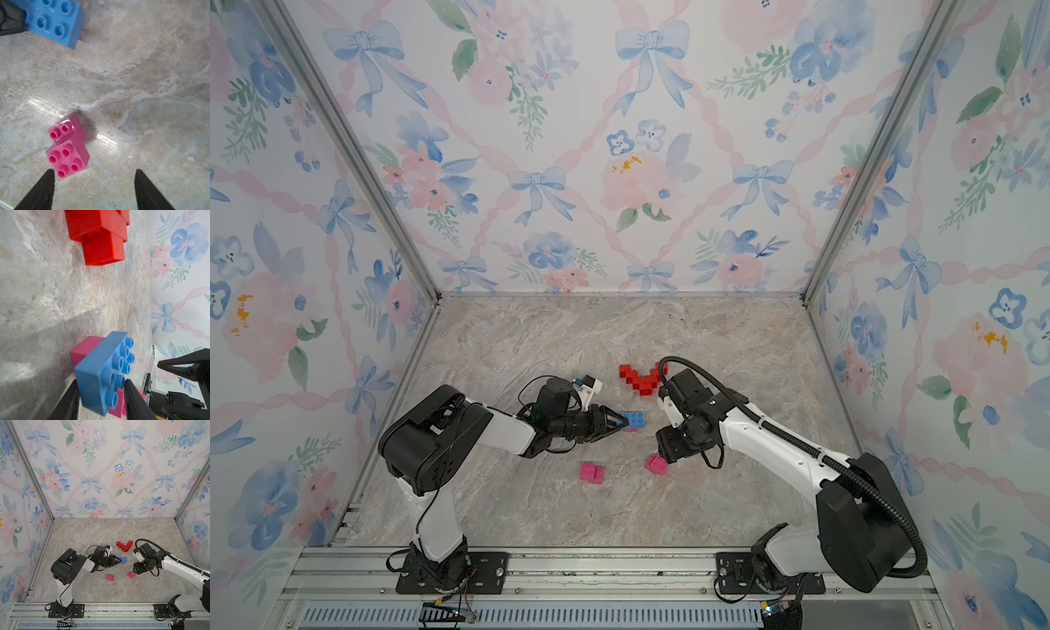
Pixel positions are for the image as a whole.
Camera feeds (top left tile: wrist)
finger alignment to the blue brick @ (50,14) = 37 mm left / 101 mm up
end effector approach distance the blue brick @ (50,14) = 58 mm
